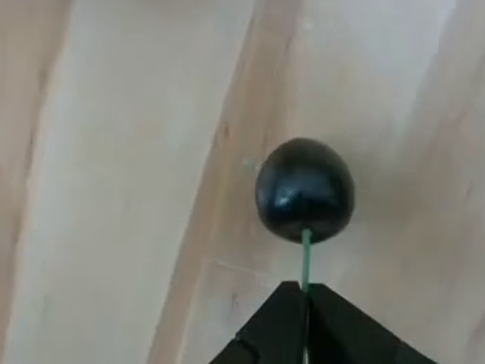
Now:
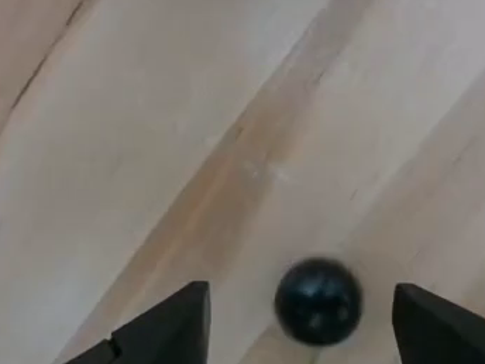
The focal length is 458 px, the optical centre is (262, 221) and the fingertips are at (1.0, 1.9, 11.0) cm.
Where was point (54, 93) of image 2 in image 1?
[53, 152]
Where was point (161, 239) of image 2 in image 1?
[191, 254]
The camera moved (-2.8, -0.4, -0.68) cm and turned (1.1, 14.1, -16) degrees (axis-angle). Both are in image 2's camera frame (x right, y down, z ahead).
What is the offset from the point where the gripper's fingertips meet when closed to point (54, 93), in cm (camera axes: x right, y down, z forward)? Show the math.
Match in image 1: (53, 152)
Lens distortion: small
With the camera's turn undone = (53, 152) rotated by (-1.1, -14.1, 16) degrees = (-69, 71)
Shift in x = -69 - 54 = -123 px
Pixels from centre = -69 - 262 = -331 px
Depth = (focal length × move right - pixels from centre × move ahead) / shift = (458 × (-2.8) - (-331) × (-0.68)) / (-123) = (-1282.4 - 225.08) / (-123) = -1507.48 / (-123) = 12.3 cm
Right of the camera = (x - centre x) × depth / focal length = (54 - 262) × 12.3 / 458 = -5.6 cm
Down from the camera = (y - centre y) × depth / focal length = (93 - 221) × 12.3 / 458 = -3.4 cm
Offset = (right, down, depth) - fingertips = (-5.6, -3.4, 12.3) - (1.0, 1.9, 11.0) = (-6.6, -5.3, 1.3) cm
Between the fingers? no
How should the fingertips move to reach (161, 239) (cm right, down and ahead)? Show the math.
Match in image 1: (191, 254)
Lens distortion: small
With the camera's turn undone = (191, 254) rotated by (-1.1, -14.1, 16) degrees = (61, 227)
Shift in x = 61 - 161 = -100 px
Pixels from centre = 61 - 262 = -201 px
Depth = (focal length × move right - pixels from centre × move ahead) / shift = (458 × (-2.8) - (-201) × (-0.68)) / (-100) = (-1282.4 - 136.68) / (-100) = -1419.08 / (-100) = 14.2 cm
Right of the camera = (x - centre x) × depth / focal length = (161 - 262) × 14.2 / 458 = -3.1 cm
Down from the camera = (y - centre y) × depth / focal length = (239 - 221) × 14.2 / 458 = 0.6 cm
Offset = (right, down, depth) - fingertips = (-3.1, 0.6, 14.2) - (1.0, 1.9, 11.0) = (-4.1, -1.3, 3.2) cm
Between the fingers? no
